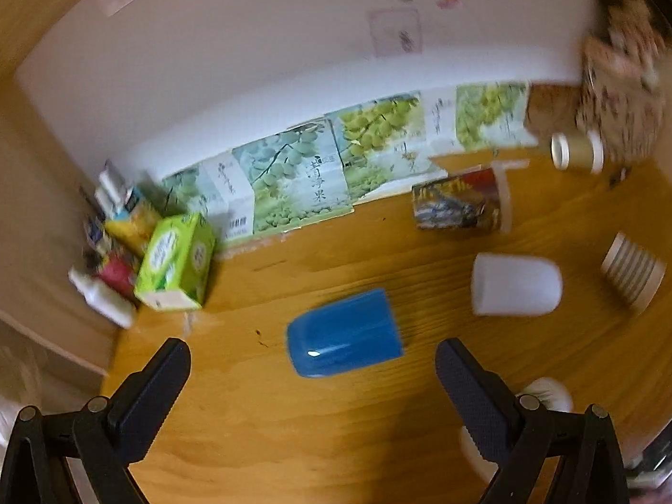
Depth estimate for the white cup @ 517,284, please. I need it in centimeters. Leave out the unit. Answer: 21.6
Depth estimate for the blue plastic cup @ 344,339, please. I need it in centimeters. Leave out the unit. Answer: 24.5
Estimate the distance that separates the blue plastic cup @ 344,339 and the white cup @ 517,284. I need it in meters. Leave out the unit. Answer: 0.166
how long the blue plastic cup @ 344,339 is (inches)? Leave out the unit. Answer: 3.9
